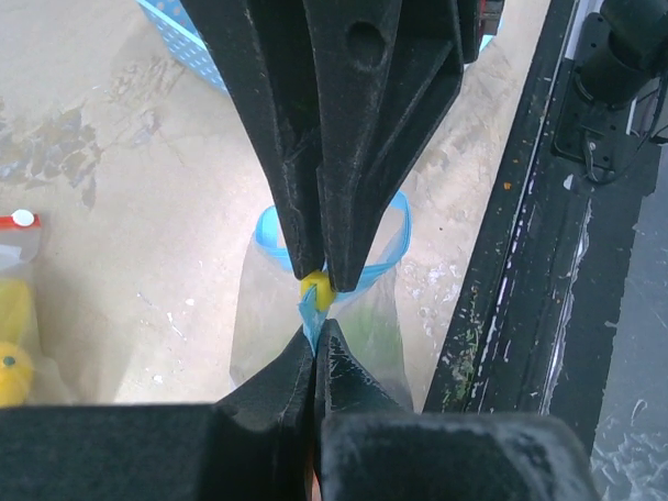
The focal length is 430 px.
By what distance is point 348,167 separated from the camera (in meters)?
0.105

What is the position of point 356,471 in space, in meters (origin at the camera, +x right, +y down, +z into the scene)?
(0.002, 0.016, 0.030)

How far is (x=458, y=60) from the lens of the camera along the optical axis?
124 millimetres

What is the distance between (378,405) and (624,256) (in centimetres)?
43.1

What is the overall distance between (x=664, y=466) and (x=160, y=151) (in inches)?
21.57

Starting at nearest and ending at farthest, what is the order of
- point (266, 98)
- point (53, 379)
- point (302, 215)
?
point (266, 98) < point (302, 215) < point (53, 379)

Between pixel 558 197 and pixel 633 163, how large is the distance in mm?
93

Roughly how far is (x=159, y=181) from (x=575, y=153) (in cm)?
42.9

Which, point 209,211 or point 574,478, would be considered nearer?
point 574,478

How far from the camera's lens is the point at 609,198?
16.81 inches

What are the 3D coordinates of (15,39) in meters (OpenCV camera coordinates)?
(-0.351, -0.233, 0.478)

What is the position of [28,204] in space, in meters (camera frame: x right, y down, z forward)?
(-0.298, -0.044, 0.419)

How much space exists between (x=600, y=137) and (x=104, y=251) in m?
0.515

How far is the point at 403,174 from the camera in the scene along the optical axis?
0.454ft

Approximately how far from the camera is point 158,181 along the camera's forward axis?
0.430 meters

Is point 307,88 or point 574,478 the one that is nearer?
point 574,478

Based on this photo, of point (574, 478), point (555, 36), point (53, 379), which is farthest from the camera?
point (555, 36)

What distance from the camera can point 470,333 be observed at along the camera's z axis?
0.392 m

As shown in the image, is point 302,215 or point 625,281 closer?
point 302,215

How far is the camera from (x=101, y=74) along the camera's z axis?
1.533 ft

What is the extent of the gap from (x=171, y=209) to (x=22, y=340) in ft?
0.538

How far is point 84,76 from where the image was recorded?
0.466 metres

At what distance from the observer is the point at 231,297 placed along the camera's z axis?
0.396 meters
